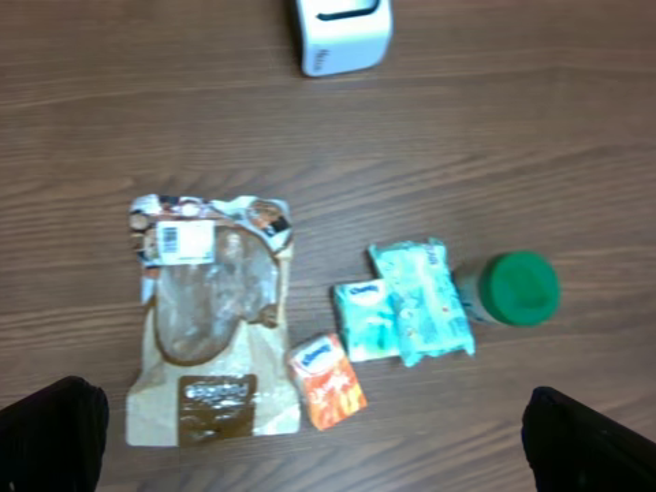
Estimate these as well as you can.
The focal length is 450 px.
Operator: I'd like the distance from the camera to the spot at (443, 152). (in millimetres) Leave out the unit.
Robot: 490
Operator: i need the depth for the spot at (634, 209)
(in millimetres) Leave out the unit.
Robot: 519
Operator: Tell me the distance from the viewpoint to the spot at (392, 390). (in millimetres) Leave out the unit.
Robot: 444
